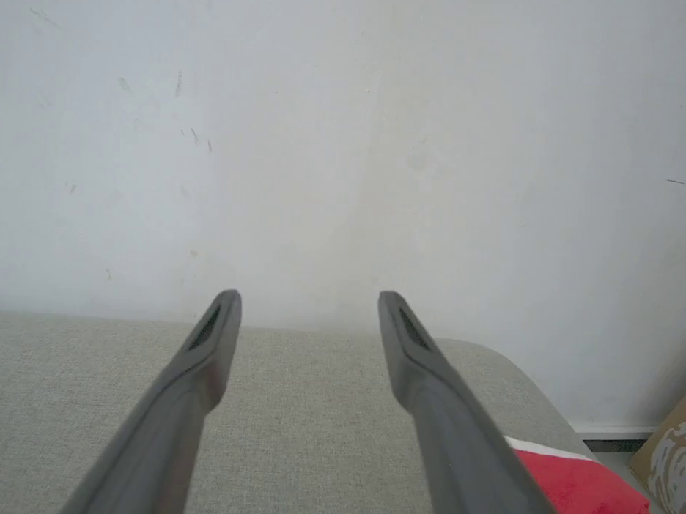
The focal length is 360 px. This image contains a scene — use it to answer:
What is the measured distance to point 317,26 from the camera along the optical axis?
0.402 meters

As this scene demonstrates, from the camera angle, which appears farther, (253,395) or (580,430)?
(580,430)

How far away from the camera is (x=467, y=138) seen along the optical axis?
0.481 m

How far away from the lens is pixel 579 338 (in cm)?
66.7

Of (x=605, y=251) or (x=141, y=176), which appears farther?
(x=605, y=251)

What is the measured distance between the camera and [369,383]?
0.377 m

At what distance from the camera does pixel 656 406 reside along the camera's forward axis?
78.0 cm

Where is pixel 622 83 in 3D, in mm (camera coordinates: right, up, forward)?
(351, 219, 470)

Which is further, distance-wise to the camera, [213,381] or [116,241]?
[116,241]

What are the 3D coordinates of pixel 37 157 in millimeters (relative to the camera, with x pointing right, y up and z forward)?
(-392, 129, 423)

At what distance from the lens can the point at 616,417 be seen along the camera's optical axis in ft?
2.566

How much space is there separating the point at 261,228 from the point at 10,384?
32.0 cm

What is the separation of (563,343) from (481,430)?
0.714m

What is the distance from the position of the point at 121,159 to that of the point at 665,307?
898 mm

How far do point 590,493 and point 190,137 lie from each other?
521mm

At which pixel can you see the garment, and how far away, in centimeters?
[578,484], 27.7 centimeters

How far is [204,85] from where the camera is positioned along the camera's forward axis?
16.28 inches

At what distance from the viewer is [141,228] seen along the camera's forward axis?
48.2 centimetres
